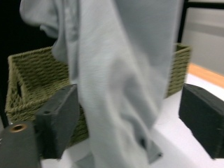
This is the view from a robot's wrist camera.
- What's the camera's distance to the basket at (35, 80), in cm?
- Roughly 45.7 centimeters.
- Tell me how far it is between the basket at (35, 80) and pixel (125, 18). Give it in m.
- 0.368 meters or so.
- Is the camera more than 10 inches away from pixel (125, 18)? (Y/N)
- N
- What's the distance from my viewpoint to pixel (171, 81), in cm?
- I'd estimate 35.9 centimeters.
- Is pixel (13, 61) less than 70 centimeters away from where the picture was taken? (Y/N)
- Y
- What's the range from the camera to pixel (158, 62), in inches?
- About 8.5 inches.
